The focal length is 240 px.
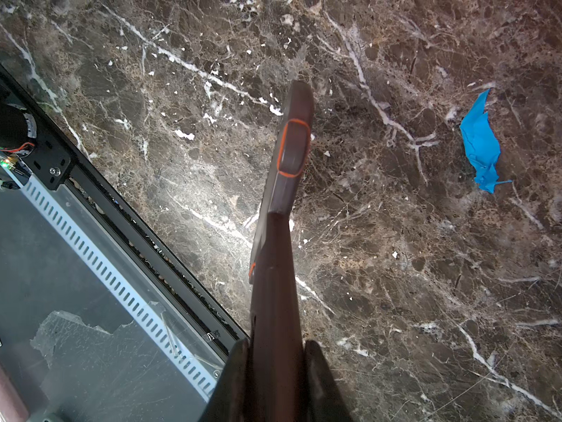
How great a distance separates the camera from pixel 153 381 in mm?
379

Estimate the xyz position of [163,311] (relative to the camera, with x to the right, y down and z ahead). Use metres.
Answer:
(-0.186, 0.149, 0.364)

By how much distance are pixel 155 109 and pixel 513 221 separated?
18.95 inches

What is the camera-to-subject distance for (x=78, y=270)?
385 millimetres

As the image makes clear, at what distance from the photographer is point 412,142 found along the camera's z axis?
0.294 meters

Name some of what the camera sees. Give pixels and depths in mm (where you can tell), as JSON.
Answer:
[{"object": "dark brush", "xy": [291, 154]}, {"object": "perforated white strip", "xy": [114, 270], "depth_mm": 374}]

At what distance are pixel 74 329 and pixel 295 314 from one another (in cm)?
50.3

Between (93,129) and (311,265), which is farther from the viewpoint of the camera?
(93,129)

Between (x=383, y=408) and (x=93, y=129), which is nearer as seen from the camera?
(x=383, y=408)

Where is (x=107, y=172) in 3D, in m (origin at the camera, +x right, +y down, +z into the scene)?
(-0.272, -0.055, 0.365)

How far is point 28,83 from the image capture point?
1.227ft

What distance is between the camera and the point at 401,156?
0.976 ft

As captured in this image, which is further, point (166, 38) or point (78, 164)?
point (78, 164)

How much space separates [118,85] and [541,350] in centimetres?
64.9

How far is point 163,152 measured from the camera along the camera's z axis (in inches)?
13.67

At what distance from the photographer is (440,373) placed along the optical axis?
1.015ft

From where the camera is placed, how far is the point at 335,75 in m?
0.302

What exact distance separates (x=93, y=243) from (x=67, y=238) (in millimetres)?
53
